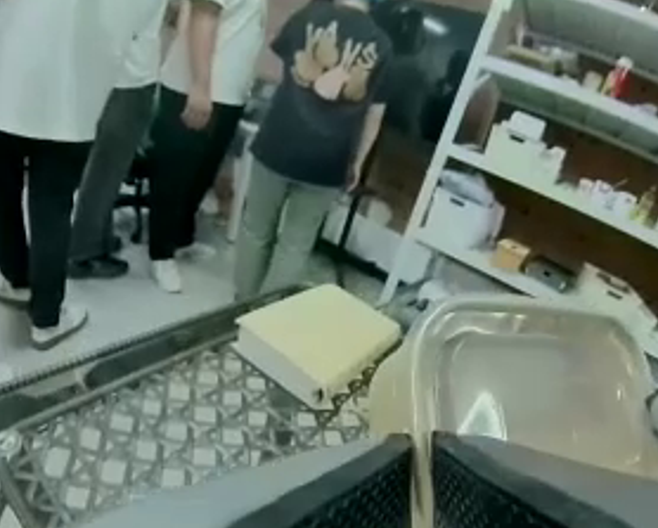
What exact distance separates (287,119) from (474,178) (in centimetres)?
85.6

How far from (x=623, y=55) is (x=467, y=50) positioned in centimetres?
84.2

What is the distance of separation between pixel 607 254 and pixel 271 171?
5.961 feet

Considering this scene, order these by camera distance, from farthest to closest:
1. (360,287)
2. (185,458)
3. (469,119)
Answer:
(360,287)
(469,119)
(185,458)

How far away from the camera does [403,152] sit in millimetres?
2195

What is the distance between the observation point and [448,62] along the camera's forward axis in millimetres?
1577

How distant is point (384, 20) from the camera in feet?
5.593

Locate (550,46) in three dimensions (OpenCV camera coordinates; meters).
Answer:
(1.171, -1.231, 1.545)

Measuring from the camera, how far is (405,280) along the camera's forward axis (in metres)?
2.209

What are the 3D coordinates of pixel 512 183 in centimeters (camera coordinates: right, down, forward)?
(106.0, -48.0, 188.2)

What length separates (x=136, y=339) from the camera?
1.464 ft

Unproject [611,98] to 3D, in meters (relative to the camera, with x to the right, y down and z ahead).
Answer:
(1.135, -0.703, 1.103)

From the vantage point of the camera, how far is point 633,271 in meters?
1.554

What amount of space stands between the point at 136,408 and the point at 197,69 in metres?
1.208

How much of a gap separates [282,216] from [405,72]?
3.422 feet

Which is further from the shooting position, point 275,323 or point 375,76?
point 375,76

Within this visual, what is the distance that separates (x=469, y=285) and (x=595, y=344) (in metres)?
2.040

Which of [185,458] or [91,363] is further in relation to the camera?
[91,363]

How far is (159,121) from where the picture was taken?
4.764 feet

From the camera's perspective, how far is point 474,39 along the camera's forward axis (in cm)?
146.5

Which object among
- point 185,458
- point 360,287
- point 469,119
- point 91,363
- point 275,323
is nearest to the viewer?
point 185,458

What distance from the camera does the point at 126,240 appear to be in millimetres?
1939

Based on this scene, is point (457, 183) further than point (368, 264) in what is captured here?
No
